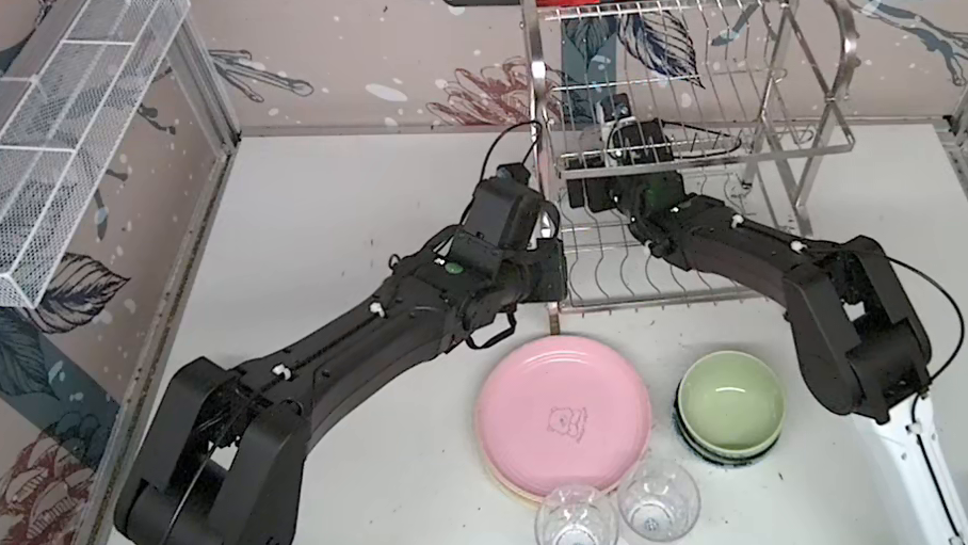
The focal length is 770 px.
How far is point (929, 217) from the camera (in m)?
1.126
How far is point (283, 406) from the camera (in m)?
0.475
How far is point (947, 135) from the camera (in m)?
1.257
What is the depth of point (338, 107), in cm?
125.8
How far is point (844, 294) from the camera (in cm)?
68.1
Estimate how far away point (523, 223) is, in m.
0.709
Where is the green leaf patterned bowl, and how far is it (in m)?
(725, 434), 0.876 m
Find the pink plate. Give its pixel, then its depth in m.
(559, 411), 0.908 m
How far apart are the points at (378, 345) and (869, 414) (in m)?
0.395
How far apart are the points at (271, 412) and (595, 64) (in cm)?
83.5
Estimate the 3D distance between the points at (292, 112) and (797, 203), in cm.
80.1
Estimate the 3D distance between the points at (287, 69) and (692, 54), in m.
0.627
